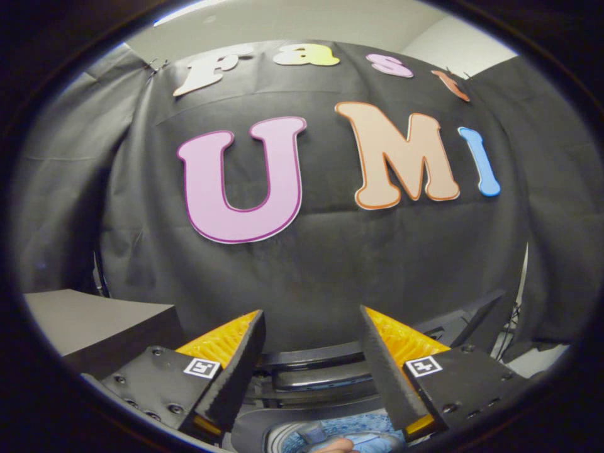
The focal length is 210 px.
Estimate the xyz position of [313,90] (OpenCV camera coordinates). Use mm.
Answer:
(21, -390, 409)

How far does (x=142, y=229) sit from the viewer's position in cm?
39.9

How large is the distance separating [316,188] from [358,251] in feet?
0.53

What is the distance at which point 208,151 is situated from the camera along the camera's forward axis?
401 millimetres

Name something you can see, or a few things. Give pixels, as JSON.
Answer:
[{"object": "grey box", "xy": [99, 321]}, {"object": "clothes", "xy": [362, 431]}, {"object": "washer", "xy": [312, 377]}, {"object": "lid", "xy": [469, 314]}]

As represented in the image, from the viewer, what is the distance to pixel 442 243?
1.269 ft

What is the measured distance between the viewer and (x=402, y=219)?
1.269 ft

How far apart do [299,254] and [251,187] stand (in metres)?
0.18

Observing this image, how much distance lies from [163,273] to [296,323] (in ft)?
1.10

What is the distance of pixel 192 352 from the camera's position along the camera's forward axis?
75 millimetres

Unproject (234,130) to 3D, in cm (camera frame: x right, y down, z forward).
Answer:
(-15.4, -24.8, 40.1)

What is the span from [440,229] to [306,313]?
0.36 metres

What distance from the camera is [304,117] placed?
0.40 metres

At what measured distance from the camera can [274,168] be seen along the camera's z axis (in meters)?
0.39

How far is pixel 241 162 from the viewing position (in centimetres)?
39.9
